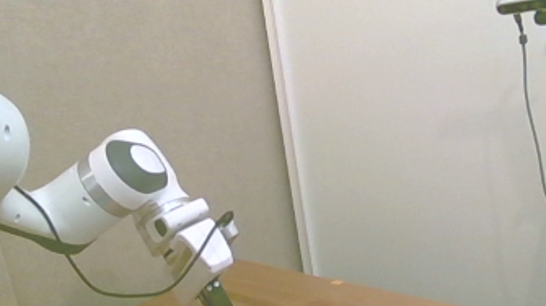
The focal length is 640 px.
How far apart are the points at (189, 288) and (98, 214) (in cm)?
17.5
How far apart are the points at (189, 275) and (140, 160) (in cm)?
17.7
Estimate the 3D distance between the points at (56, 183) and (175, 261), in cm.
19.6
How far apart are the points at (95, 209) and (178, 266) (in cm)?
16.1
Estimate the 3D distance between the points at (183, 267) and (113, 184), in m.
0.167
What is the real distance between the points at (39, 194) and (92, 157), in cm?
8.5
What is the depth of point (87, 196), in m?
0.810
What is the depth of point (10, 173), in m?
0.637
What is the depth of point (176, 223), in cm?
84.2
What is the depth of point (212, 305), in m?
0.893
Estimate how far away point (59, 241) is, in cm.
83.0
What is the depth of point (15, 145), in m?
0.626
